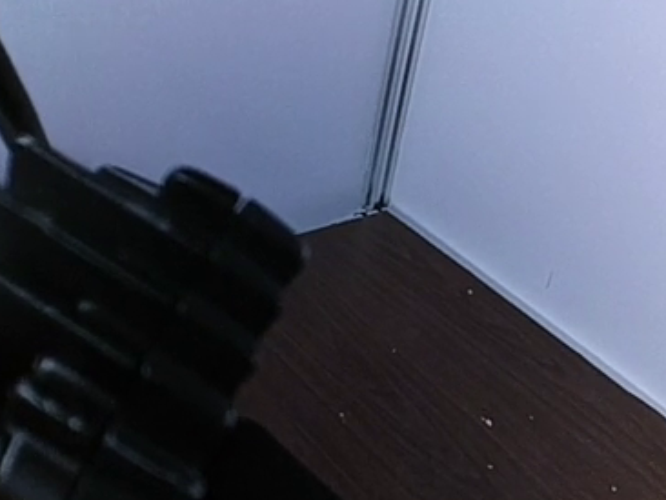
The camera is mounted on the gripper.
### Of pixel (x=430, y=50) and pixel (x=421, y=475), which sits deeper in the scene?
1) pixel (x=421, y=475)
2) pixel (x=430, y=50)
2

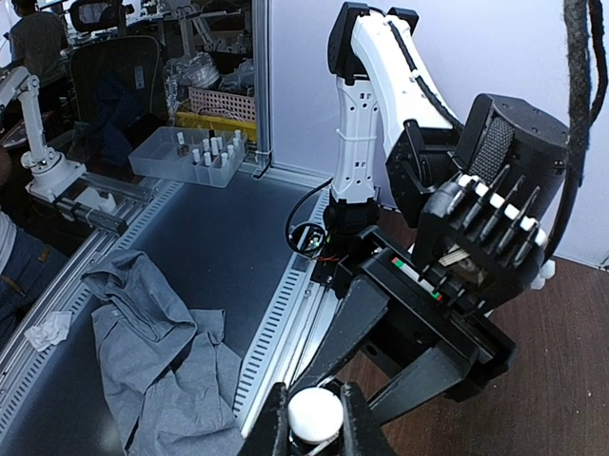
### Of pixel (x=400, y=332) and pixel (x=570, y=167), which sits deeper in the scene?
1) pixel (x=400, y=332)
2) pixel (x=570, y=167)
1

